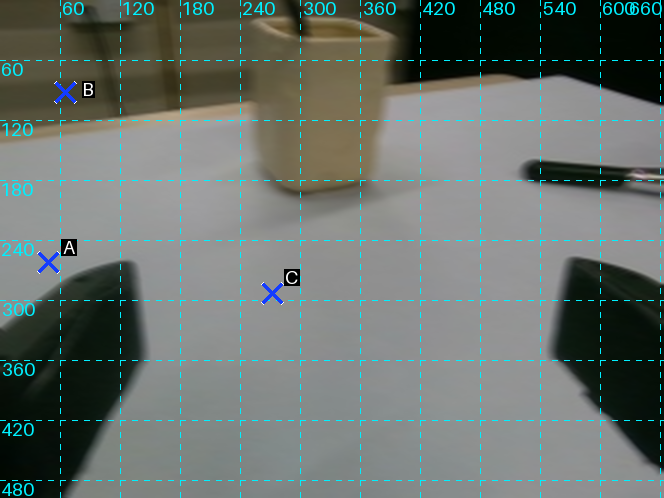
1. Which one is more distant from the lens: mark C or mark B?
Mark B
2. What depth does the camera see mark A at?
25.0 cm
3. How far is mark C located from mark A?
13.3 cm
